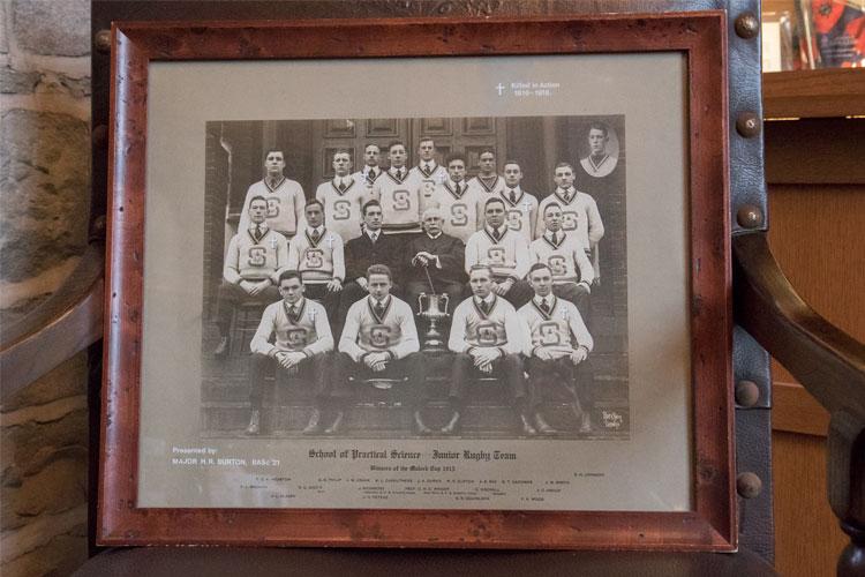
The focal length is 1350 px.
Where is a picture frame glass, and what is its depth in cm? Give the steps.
Position in the image: (382, 439)
Endpoints: (147, 296), (686, 272)
Span in pixels = sqrt((686 - 147)**2 + (296 - 272)**2) = 540 px
True span ~ 47.6 cm
Distance from the camera = focal length * true span / span in pixels = 1350 * 47.6 / 540 = 119.0 cm
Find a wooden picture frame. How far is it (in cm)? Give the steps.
Position in the image: (429, 524)
Endpoints: (106, 298), (729, 270)
Span in pixels = sqrt((729 - 106)**2 + (298 - 270)**2) = 624 px
True span ~ 54.5 cm
Distance from the camera = focal length * true span / span in pixels = 1350 * 54.5 / 624 = 117.9 cm
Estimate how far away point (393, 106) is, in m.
1.20
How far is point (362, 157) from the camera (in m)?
1.20
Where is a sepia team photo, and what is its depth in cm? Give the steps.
Position in the image: (415, 278)
Endpoints: (208, 278), (623, 278)
Span in pixels = 623 - 208 = 415 px
True span ~ 36.7 cm
Distance from the camera = focal length * true span / span in pixels = 1350 * 36.7 / 415 = 119.4 cm
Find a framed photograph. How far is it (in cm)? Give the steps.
Position in the image: (421, 284)
Endpoints: (107, 293), (730, 279)
Span in pixels = sqrt((730 - 107)**2 + (293 - 279)**2) = 623 px
True span ~ 55.0 cm
Distance from the camera = focal length * true span / span in pixels = 1350 * 55.0 / 623 = 119.2 cm
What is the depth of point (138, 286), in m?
1.20
